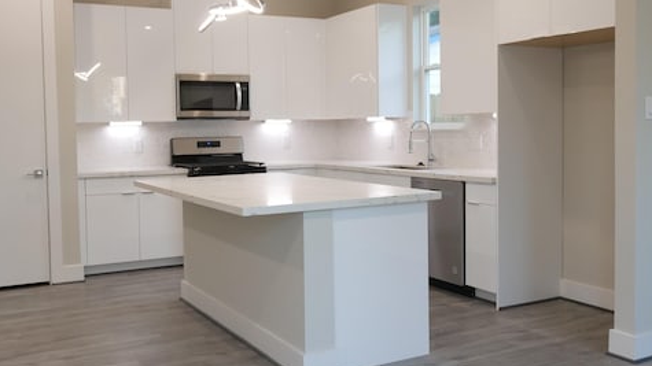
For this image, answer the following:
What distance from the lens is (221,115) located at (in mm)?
6318

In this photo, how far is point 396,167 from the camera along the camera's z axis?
5716 mm

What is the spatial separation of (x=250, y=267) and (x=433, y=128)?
2.66 meters

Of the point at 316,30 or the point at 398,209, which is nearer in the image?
the point at 398,209

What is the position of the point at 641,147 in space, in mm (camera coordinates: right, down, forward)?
(1569, -179, 3529)

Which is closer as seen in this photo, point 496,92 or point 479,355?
point 479,355

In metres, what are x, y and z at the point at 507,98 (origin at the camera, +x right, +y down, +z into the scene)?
(1.17, -0.55, 4.53)

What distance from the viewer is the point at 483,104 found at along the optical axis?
479cm

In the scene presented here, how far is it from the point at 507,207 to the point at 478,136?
1.00 meters

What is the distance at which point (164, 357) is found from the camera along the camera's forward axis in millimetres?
3705

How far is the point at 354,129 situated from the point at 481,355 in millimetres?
3706

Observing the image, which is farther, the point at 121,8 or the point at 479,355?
the point at 121,8

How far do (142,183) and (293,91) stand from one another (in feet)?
8.55

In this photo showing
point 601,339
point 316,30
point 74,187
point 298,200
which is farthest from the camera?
point 316,30

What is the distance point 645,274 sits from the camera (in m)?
3.60

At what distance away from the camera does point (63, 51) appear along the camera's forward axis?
17.5 feet

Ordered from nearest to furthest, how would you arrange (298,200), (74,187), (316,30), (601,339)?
(298,200) < (601,339) < (74,187) < (316,30)

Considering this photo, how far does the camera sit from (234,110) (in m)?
6.37

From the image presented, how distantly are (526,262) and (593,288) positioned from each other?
45 centimetres

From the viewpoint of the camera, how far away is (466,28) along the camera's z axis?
4922 mm

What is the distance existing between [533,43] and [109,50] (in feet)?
11.3

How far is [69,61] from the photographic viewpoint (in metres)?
5.35

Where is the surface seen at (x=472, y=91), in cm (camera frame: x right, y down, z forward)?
(102, -64, 488)
